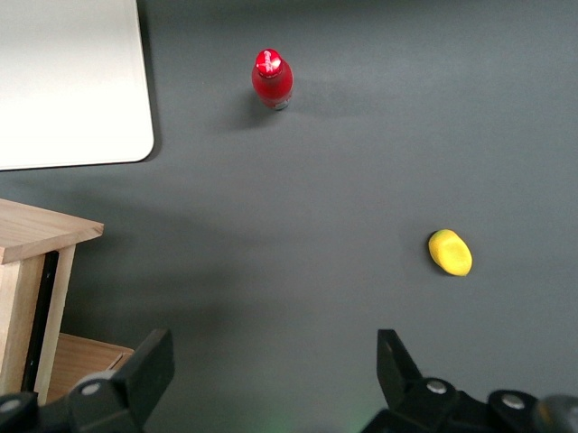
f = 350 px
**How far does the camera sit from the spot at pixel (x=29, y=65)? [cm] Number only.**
52.4

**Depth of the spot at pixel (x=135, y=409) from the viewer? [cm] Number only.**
10.9

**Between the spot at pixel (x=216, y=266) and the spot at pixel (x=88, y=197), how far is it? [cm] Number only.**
23.4

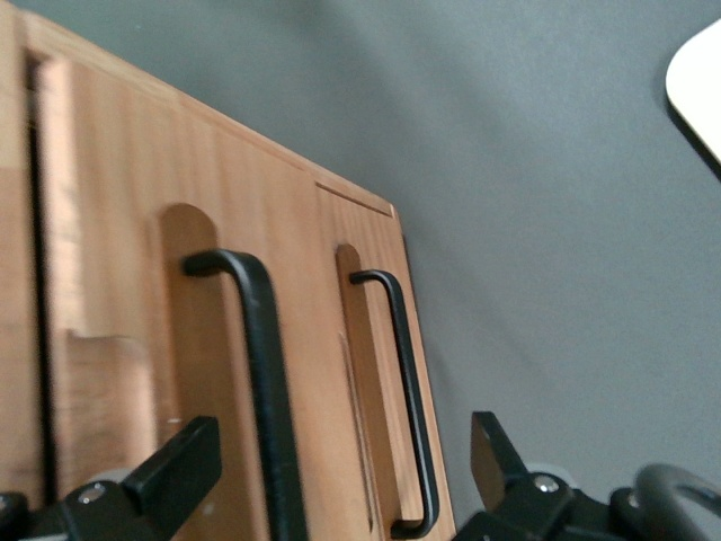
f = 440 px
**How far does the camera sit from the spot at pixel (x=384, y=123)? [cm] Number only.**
42.6

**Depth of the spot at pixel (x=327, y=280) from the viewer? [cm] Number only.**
27.2

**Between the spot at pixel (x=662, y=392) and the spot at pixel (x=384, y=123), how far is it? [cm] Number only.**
32.7

